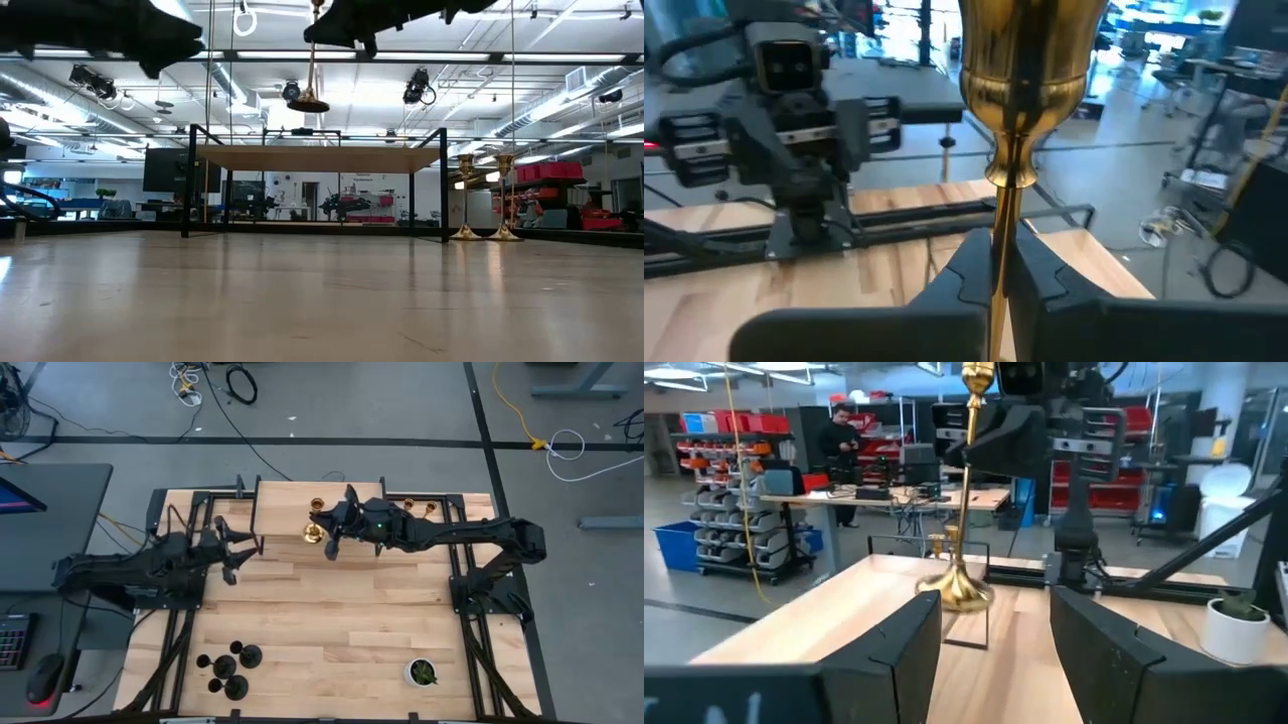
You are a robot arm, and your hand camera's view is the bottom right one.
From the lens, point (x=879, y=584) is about 42 cm away.
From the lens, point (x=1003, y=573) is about 80 cm away.
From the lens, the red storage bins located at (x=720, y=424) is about 242 cm away.
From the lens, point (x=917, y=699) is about 7 cm away.
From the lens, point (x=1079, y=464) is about 27 cm away.
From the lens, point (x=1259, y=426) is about 371 cm away.
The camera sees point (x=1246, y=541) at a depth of 367 cm.
